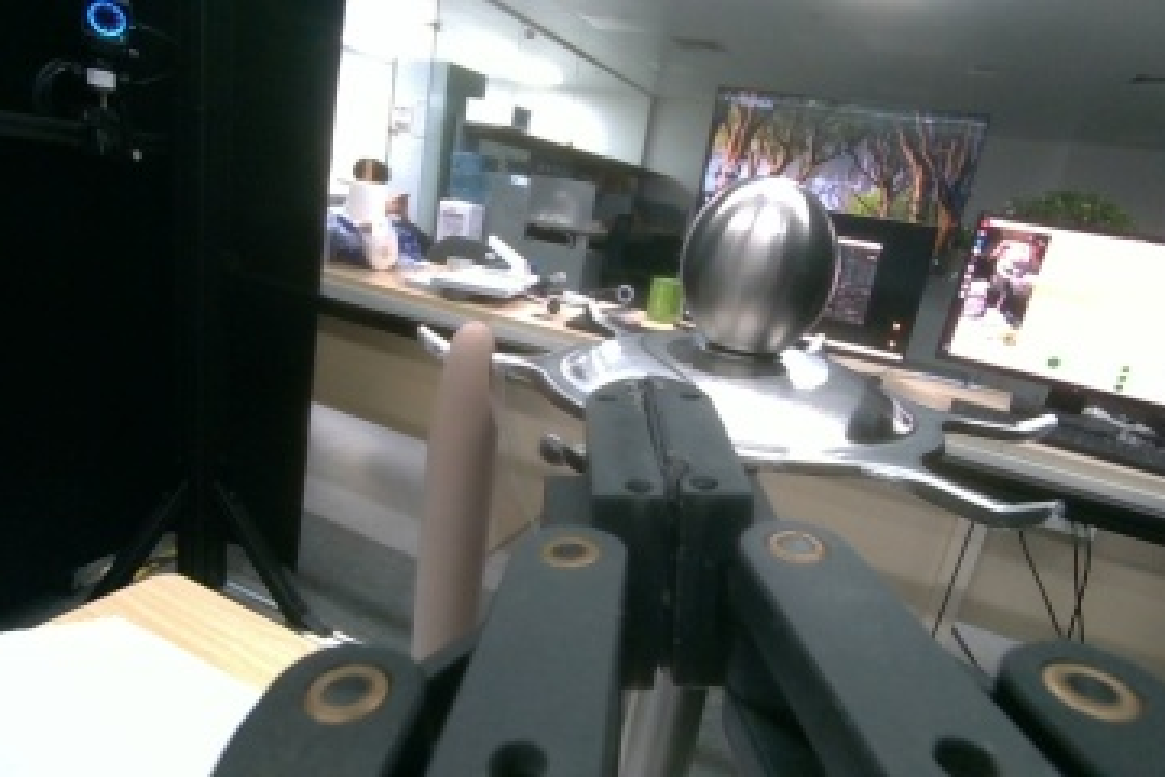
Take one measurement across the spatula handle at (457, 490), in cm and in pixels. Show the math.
Real size ≈ 1.5 cm
Endpoints: (426, 488), (491, 494)
Size in pixels = √((491 - 426)² + (494 - 488)²) = 65 px
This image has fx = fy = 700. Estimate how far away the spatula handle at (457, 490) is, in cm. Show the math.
Distance from the camera = focal length · real size / size in pixels = 700 · 1.5 / 65 = 16.2 cm
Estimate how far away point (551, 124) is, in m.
5.071
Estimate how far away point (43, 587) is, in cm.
136.6
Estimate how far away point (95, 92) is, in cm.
122.2
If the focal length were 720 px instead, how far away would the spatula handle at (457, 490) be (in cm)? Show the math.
Distance from the camera = focal length · real size / size in pixels = 720 · 1.5 / 65 = 16.6 cm
